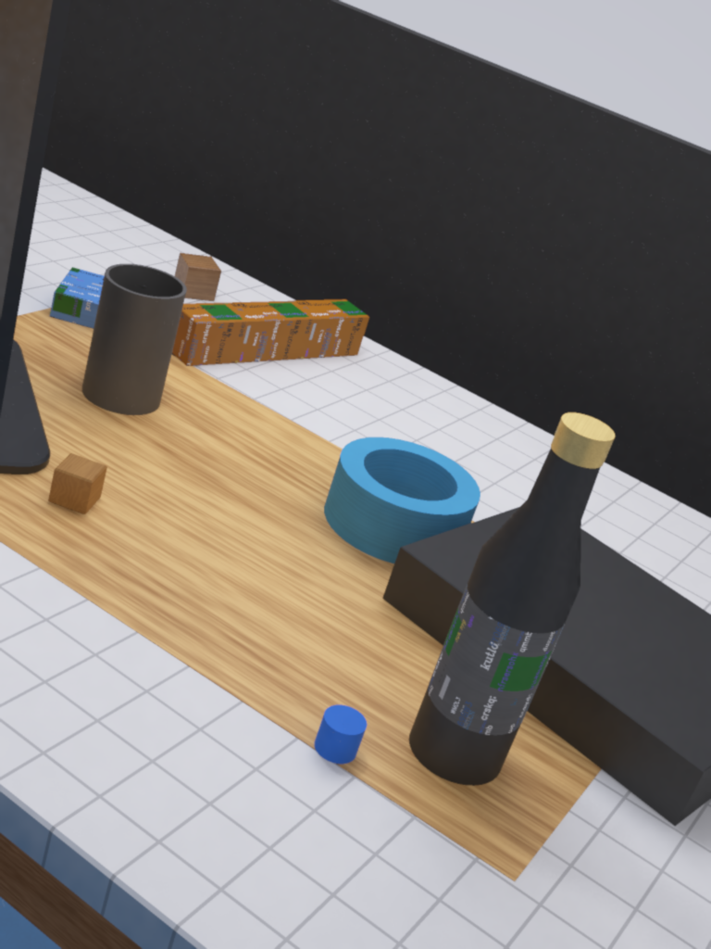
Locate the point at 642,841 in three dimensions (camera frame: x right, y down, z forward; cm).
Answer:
(17.2, 22.0, 77.0)

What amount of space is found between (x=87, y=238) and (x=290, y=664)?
2.322 feet

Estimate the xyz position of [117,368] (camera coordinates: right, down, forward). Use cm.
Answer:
(-19.1, -8.5, 103.2)

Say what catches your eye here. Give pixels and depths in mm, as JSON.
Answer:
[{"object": "bottle", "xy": [511, 615], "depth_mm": 712}]

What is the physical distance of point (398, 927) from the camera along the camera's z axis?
2.159ft

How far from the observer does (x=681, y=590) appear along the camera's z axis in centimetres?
105.9

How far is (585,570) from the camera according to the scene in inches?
37.15

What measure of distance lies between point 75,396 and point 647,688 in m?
0.517

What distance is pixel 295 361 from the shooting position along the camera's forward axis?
1.244 metres

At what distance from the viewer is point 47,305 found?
119.7 cm

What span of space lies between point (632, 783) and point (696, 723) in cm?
5.6

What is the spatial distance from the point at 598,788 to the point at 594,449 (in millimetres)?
243

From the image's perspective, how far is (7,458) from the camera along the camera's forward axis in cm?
92.4

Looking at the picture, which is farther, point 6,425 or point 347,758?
point 6,425

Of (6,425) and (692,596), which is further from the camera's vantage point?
(692,596)

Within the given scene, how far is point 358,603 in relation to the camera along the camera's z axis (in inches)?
35.68

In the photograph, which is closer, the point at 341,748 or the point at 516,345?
the point at 341,748

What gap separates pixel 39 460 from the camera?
3.065ft
